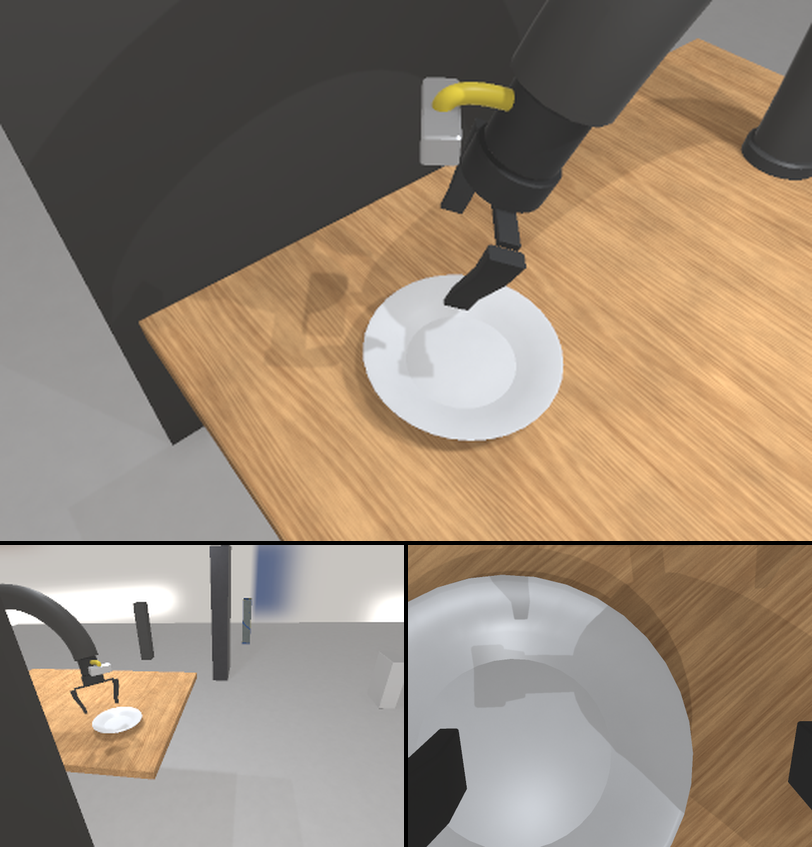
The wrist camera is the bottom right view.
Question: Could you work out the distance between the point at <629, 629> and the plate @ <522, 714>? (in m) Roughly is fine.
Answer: 0.07

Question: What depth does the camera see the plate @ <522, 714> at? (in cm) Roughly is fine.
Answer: 21

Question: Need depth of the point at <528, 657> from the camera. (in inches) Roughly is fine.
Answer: 8

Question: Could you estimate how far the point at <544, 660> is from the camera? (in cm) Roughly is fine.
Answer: 21

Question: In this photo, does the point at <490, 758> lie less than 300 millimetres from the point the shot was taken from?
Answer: yes

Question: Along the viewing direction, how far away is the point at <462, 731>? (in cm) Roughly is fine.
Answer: 21

